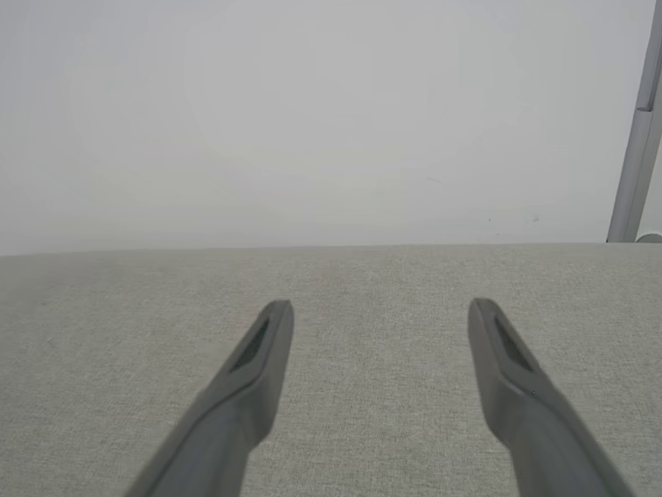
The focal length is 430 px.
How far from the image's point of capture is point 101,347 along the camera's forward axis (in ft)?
1.232

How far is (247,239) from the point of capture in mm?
689

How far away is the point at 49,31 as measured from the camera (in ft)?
1.898

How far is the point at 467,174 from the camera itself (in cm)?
59.1

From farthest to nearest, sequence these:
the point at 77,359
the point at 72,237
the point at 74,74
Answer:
the point at 72,237 > the point at 74,74 > the point at 77,359

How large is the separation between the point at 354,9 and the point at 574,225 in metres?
0.424

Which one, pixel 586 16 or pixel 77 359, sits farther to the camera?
pixel 586 16

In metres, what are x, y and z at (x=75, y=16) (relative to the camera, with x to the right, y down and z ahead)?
(-0.323, -0.295, 0.565)

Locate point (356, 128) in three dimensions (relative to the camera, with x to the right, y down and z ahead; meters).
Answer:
(0.035, -0.162, 0.583)

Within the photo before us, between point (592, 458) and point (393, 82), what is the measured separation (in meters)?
0.544

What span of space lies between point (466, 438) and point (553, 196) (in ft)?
1.468

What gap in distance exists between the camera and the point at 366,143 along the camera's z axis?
1.936ft

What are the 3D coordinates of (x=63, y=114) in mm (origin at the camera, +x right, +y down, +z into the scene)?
(-373, -188, 632)

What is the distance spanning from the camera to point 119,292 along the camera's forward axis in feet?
1.483

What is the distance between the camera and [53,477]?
279 mm

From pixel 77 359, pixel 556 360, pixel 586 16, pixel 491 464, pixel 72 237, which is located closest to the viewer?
pixel 491 464

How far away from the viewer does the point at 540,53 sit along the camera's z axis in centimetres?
50.5

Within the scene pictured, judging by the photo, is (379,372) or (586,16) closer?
(379,372)

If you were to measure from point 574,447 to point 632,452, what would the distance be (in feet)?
0.761

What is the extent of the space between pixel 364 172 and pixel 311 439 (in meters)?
0.412

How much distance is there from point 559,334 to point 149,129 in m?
0.575

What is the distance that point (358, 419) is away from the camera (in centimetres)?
27.7
